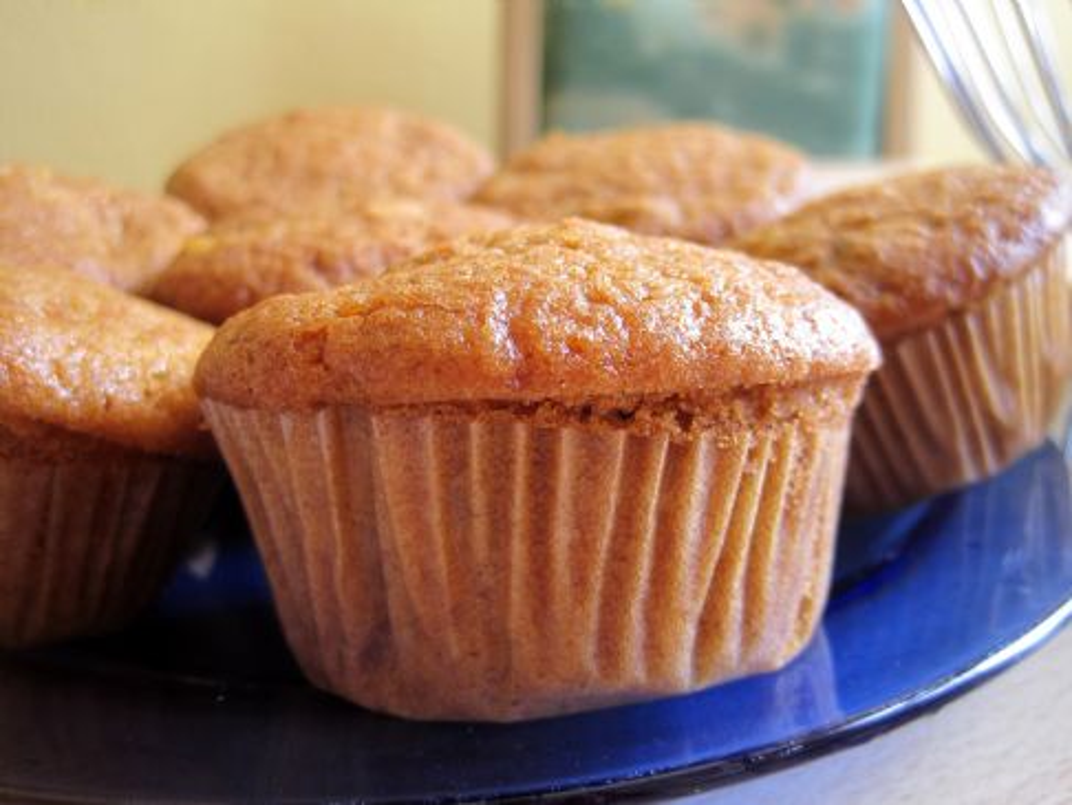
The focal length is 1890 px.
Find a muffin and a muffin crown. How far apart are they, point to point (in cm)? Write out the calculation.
Muffin: at (539, 466), depth ≈ 19.4 cm
Muffin crown: at (541, 327), depth ≈ 18.6 cm
Difference in the image plane ≈ 1.4 cm
Depth difference = 19.4 − 18.6 = 0.8 cm
Distance = √(difference in the image plane² + depth difference²) = √(1.4² + 0.8²) = 1.6 cm
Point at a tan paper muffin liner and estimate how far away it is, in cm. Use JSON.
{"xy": [532, 556], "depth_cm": 19.8}
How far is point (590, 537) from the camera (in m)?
0.197
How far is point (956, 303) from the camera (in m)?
0.250
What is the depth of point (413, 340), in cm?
18.5
